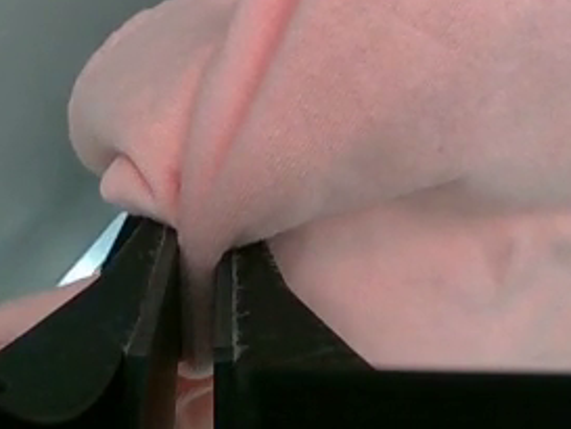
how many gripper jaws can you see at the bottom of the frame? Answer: There are two gripper jaws in view.
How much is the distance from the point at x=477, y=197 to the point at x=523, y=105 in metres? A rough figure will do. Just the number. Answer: 0.02
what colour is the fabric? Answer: The fabric is pink.
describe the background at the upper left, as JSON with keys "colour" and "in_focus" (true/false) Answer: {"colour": "grey", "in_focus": false}
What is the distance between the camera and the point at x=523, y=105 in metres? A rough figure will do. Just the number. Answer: 0.15
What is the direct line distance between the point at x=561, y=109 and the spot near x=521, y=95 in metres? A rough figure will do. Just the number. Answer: 0.01
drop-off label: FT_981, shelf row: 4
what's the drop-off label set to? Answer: FT_981
